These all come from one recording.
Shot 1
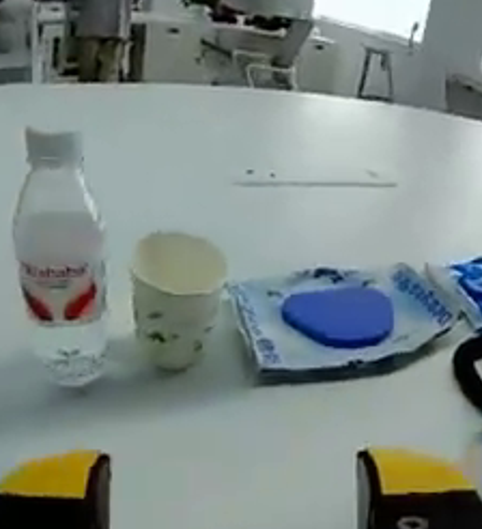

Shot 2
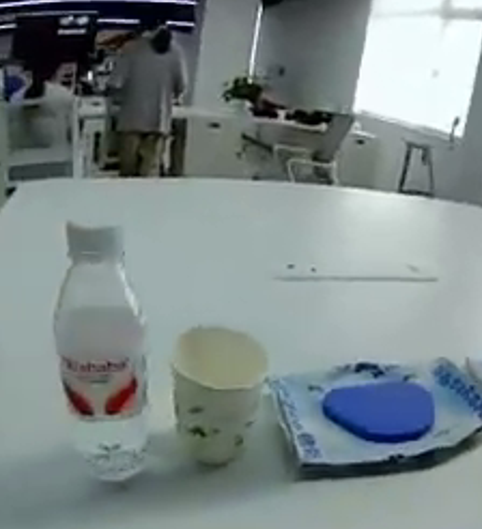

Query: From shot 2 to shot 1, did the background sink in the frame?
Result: no
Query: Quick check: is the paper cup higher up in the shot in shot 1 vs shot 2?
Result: yes
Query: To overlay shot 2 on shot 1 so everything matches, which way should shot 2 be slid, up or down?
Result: up
